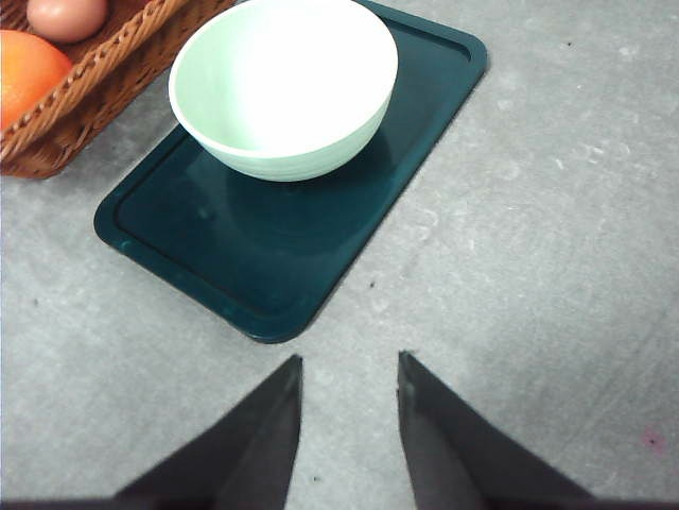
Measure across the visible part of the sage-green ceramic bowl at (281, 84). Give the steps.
Actual span ~ 12.7 cm
Edge pixels: (169, 90), (392, 90)
Span in pixels = 392 - 169 = 223 px
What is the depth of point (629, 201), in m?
0.290
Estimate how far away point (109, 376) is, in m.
0.267
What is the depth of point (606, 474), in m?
0.226
